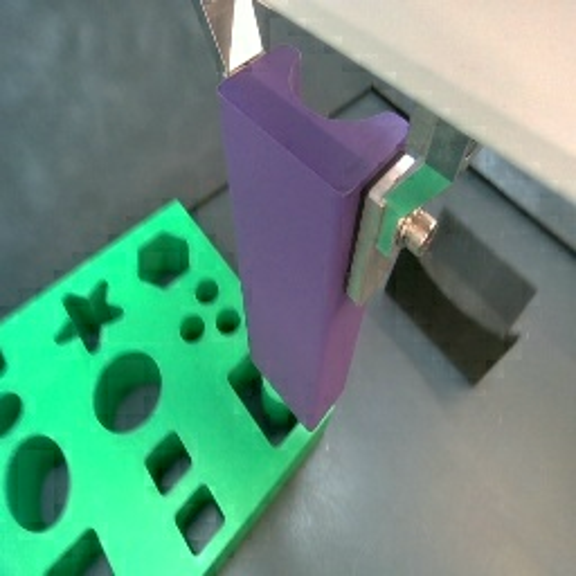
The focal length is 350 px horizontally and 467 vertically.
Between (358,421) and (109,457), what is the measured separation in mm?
215

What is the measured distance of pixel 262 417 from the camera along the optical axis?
327 millimetres

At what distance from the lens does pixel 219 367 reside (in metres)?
0.295

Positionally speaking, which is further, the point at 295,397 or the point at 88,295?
the point at 88,295

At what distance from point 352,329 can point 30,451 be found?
0.257 meters

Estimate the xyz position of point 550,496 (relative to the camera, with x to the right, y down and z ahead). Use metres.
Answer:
(0.243, 0.140, 0.317)

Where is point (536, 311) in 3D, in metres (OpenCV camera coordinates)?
(0.298, 0.019, 0.407)

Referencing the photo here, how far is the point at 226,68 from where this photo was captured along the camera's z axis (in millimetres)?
127

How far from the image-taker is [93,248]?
37.5cm

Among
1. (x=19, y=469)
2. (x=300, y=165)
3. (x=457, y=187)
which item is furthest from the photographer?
(x=457, y=187)

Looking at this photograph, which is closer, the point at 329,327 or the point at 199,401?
the point at 329,327

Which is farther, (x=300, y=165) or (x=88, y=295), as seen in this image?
(x=88, y=295)

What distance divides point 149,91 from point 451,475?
0.428 meters

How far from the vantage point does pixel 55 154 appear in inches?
13.72

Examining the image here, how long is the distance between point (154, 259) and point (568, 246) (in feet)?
1.666

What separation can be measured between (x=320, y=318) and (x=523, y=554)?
0.931 feet

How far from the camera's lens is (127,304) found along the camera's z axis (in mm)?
314

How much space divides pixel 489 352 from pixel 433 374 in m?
0.056

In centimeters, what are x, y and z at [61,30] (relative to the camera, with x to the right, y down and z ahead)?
(-21.6, -19.2, 34.3)

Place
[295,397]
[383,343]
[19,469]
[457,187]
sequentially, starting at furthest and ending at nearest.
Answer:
[457,187]
[383,343]
[19,469]
[295,397]

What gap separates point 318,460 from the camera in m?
0.317

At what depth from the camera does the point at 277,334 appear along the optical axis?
187 mm

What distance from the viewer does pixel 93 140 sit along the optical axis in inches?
14.38
